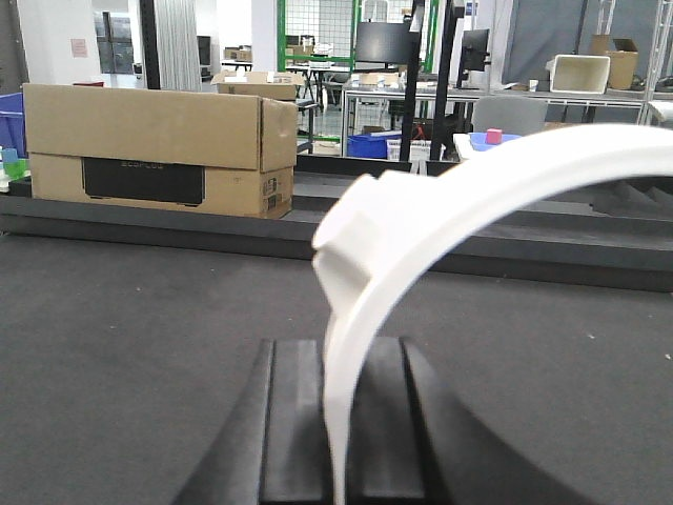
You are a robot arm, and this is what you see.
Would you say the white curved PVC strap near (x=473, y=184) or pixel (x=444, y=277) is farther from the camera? pixel (x=444, y=277)
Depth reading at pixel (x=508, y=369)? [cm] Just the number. 67.6
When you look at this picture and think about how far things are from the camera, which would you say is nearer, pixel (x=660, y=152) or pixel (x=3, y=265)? pixel (x=660, y=152)
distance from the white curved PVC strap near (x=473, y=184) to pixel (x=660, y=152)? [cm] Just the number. 2.8
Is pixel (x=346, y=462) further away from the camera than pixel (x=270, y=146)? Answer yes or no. no
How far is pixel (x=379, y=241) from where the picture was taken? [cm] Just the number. 8.8
